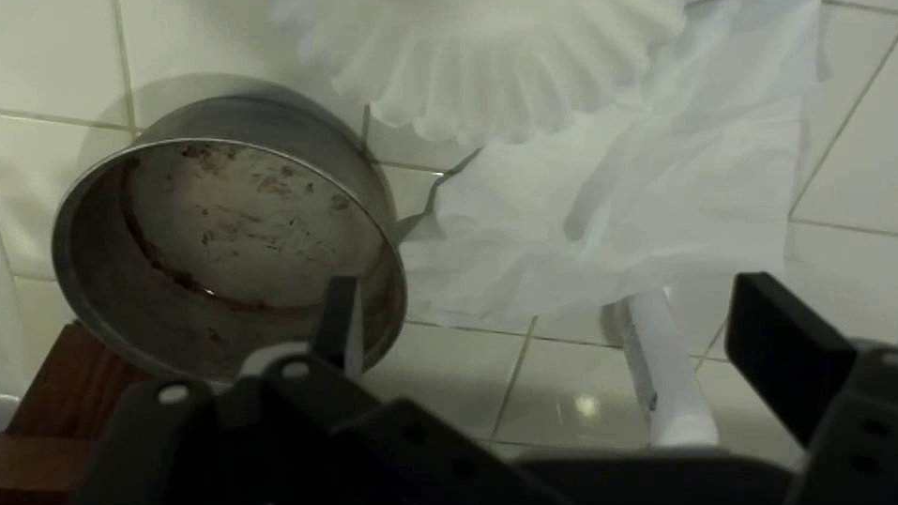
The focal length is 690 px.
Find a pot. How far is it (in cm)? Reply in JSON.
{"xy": [232, 211], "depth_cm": 36.1}
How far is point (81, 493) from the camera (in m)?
0.088
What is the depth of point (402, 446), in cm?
8.9
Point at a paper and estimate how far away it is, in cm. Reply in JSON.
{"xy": [632, 202], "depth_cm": 34.4}
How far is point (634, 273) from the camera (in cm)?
37.1
